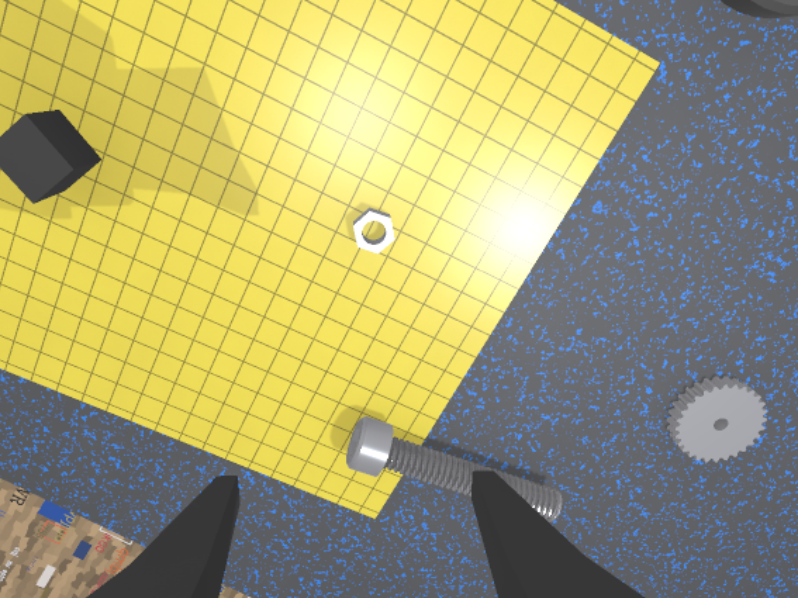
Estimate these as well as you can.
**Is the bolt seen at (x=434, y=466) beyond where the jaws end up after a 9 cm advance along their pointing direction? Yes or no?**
Yes.

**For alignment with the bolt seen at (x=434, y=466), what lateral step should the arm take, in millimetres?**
Just about 47 mm to the right.

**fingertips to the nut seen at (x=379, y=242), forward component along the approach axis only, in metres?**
Approximately 0.167 m.

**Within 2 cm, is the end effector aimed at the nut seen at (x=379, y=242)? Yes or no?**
No.

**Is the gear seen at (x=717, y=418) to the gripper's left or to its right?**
Right, no doubt.

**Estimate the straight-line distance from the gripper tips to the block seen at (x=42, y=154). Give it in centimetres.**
That's about 21.1 cm.

